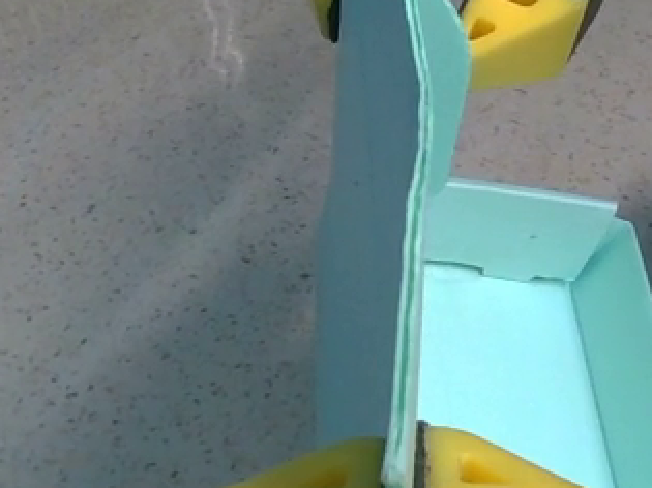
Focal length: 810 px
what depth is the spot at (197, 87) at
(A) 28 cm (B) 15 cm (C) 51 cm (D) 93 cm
C
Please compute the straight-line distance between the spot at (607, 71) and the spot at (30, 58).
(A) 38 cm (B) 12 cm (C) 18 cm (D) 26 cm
A
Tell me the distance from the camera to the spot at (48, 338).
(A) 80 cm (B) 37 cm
B
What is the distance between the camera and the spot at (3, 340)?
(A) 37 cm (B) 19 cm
A
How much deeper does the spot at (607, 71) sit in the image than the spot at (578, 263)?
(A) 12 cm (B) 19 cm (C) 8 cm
B
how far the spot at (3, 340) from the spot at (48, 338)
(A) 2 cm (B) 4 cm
A
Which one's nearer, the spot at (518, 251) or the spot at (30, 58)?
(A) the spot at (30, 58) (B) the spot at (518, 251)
B
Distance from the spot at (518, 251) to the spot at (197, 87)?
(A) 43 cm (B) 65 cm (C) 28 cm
C
